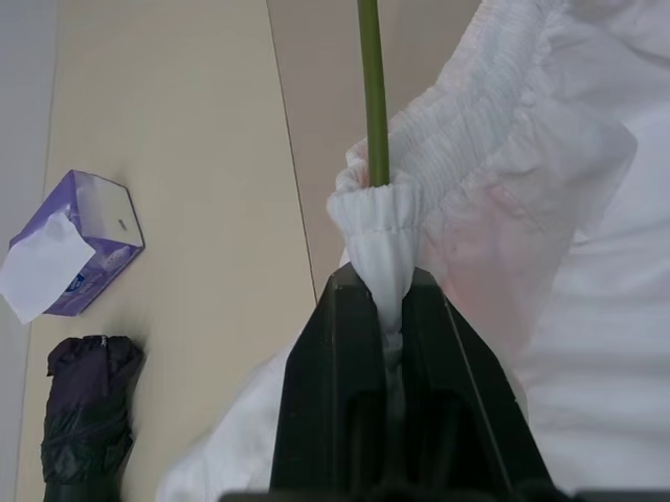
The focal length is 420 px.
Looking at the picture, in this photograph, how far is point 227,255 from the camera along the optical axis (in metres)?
0.34

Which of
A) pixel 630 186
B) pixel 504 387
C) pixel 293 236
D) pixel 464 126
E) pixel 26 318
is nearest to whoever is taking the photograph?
pixel 504 387

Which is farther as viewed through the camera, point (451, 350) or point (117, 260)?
point (117, 260)

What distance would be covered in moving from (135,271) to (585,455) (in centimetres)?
38.1

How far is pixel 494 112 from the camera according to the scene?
12.6 centimetres

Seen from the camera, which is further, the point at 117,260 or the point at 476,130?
the point at 117,260

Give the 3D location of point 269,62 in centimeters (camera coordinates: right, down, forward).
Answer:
(-5.7, -17.0, 36.5)

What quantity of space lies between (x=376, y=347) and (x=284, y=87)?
12.82 inches

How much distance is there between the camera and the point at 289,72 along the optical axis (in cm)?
34.8

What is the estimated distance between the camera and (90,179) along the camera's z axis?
404mm

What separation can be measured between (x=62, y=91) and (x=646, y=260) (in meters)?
0.69

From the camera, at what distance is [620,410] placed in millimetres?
176

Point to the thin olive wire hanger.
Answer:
(369,93)

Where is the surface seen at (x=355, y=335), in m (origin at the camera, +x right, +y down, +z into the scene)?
(0.003, 0.013, 0.065)

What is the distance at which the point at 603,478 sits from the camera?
6.80 inches

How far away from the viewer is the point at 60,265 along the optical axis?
0.36 meters

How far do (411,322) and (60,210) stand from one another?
1.331ft

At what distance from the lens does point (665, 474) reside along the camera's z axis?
164 millimetres
